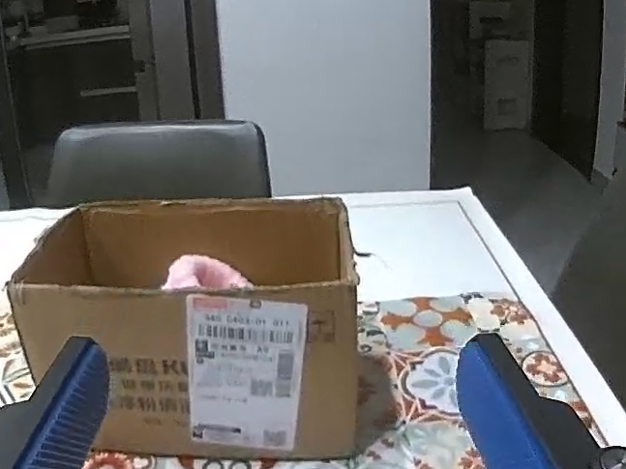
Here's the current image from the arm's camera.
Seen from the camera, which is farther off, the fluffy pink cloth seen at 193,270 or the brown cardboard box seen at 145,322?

The fluffy pink cloth is farther.

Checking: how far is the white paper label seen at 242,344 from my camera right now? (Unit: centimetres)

Depth: 36.1 centimetres.

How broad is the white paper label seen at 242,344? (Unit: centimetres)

About 7.1 centimetres, judging by the image.

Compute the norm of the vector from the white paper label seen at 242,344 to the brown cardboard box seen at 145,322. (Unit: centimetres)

approx 6.2 centimetres

